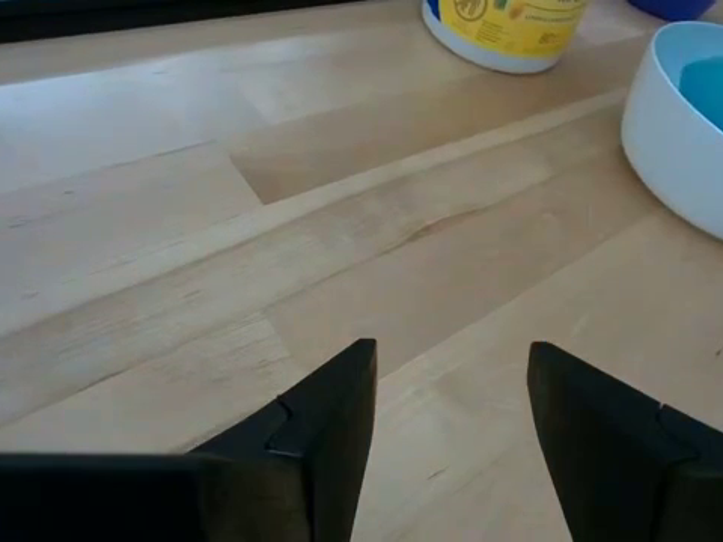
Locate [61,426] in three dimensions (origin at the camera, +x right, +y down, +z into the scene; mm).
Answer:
(-87, 46, 149)

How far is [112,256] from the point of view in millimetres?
185

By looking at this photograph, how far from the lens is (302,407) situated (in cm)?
7.2

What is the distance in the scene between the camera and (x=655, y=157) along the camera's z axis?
244 mm

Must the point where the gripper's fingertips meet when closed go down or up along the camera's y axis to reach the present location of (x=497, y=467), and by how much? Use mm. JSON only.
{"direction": "down", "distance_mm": 47}

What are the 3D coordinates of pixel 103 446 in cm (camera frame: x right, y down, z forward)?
(-7.5, 5.1, 14.8)

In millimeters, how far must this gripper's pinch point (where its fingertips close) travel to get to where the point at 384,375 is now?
71

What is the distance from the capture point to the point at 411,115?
0.268m

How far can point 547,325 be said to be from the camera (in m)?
0.200

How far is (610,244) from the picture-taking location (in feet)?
0.774

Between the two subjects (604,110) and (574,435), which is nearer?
(574,435)

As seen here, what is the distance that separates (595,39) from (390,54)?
190 mm

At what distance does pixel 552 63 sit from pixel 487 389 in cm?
24.4

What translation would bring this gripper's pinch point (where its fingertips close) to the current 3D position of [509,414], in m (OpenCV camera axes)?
(0.034, 0.033, 0.066)

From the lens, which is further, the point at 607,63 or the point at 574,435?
the point at 607,63

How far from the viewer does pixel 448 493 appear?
0.507 ft

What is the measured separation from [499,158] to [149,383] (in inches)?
7.80

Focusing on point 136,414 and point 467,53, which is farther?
point 467,53

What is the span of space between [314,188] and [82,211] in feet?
0.296

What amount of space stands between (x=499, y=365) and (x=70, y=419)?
0.144 metres

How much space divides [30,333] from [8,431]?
0.103 feet

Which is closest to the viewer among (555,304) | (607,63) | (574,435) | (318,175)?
(574,435)

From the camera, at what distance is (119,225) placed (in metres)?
0.194

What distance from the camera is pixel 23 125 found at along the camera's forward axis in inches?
8.44

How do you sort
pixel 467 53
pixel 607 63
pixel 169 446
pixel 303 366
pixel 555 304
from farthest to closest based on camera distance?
pixel 607 63
pixel 467 53
pixel 555 304
pixel 303 366
pixel 169 446

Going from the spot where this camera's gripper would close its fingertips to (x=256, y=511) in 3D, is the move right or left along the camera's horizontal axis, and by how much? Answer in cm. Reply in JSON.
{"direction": "left", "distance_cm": 3.0}

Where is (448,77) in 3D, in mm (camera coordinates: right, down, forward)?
(54, -119, 297)
